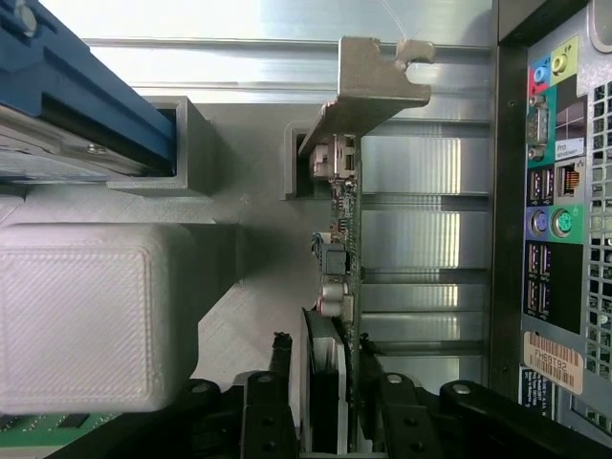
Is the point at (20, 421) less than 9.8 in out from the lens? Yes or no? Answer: Yes.
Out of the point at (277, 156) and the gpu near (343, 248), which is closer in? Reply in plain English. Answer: That's the gpu near (343, 248).
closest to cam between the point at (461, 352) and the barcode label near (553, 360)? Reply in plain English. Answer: The closer one is the barcode label near (553, 360).
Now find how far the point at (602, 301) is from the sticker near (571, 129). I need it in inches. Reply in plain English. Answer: About 3 in, straight-line.
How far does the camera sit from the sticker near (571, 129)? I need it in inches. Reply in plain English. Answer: I'd say 6 in.
